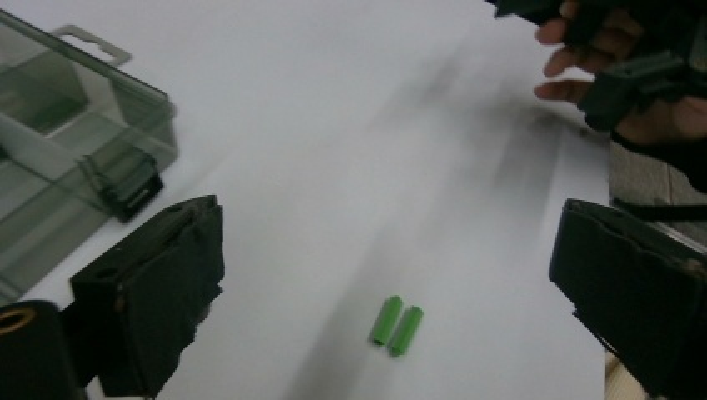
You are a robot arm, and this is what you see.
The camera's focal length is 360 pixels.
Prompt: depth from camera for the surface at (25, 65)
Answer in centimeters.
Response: 16.7 centimeters

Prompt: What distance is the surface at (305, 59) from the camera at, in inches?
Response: 10.9 inches

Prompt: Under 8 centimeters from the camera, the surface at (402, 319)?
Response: no

